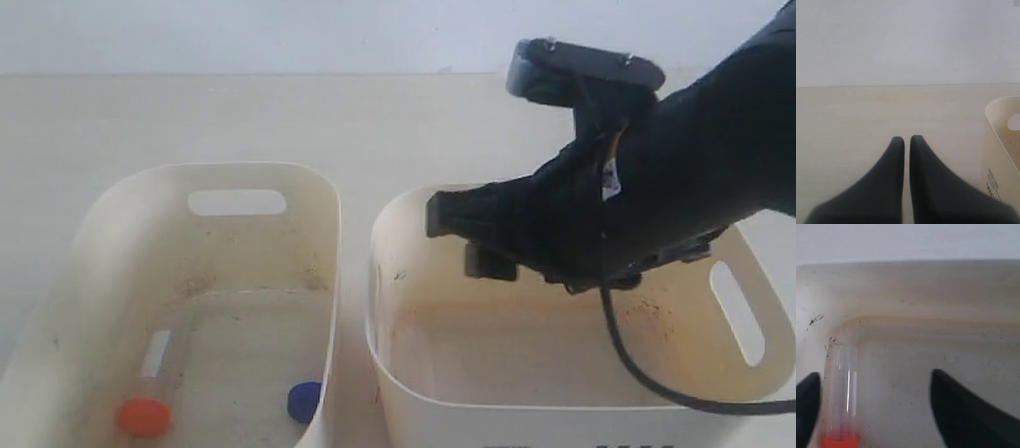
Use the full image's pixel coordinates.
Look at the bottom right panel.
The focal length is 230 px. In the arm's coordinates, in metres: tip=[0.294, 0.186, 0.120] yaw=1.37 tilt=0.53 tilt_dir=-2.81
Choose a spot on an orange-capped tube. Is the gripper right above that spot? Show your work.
Orange-capped tube: at (840, 392)
Going straight down, the gripper lands at: (906, 368)
Error right in the image ≈ -0.068 m
Error up in the image ≈ -0.027 m
Image right, in the arm's axes = (cos(yaw), sin(yaw)) = (cos(1.37), sin(1.37)) = (0.199, 0.980)
Image up, in the arm's axes = (-sin(yaw), cos(yaw)) = (-0.980, 0.199)
Move = error right × image right + error up × image up = -0.068 × (0.199, 0.980) + (-0.027) × (-0.980, 0.199) = (0.013, -0.072) m
New position = tip + move = (0.294, 0.186) + (0.013, -0.072) = (0.307, 0.114) m
Distance to move = √(0.013² + (-0.072)²) = 0.073 m
Lined up (within 0.02 m)? 0.073 ≥ 0.02, so no
